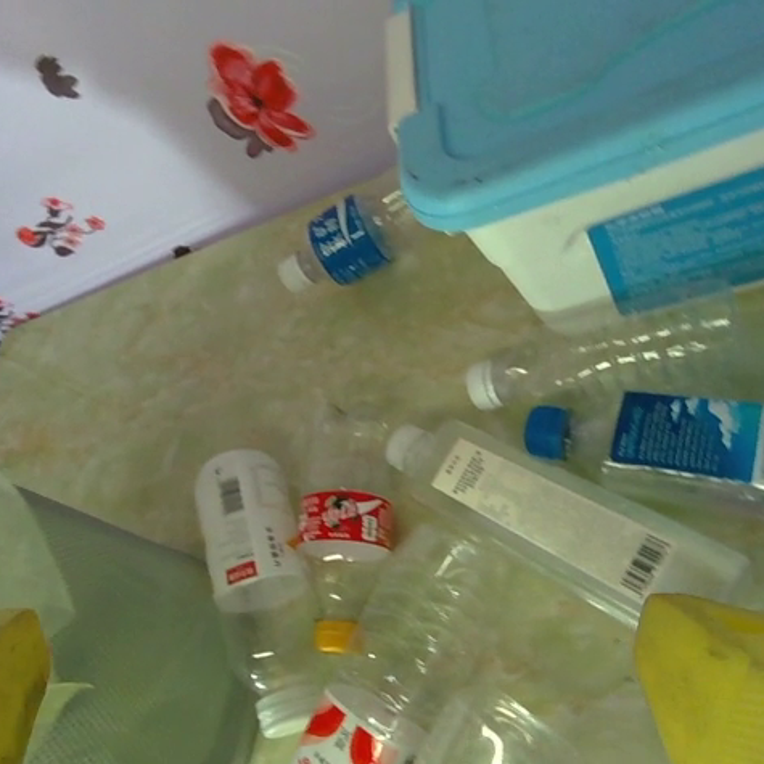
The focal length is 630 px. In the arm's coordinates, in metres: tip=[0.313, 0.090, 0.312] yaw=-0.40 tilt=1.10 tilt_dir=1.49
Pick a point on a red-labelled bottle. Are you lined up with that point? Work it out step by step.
Red-labelled bottle: at (348, 523)
Going straight down, the gripper lands at: (664, 731)
Offset right in the picture ≈ -0.140 m
Offset up in the picture ≈ 0.119 m
Picture right, in the arm's axes = (cos(yaw), sin(yaw)) = (cos(-0.40), sin(-0.40)) = (0.921, -0.389)
Picture up, in the arm's axes = (-sin(yaw), cos(yaw)) = (0.389, 0.921)
Move = offset right * picture right + offset up * picture up = -0.140 * (0.921, -0.389) + 0.119 * (0.389, 0.921) = (-0.083, 0.164) m
Goal = tip + move = (0.313, 0.090) + (-0.083, 0.164) = (0.230, 0.254) m
Distance to move = sqrt((-0.083)^2 + 0.164^2) = 0.184 m
Lined up (within 0.02 m)? 0.184 >= 0.02, so no
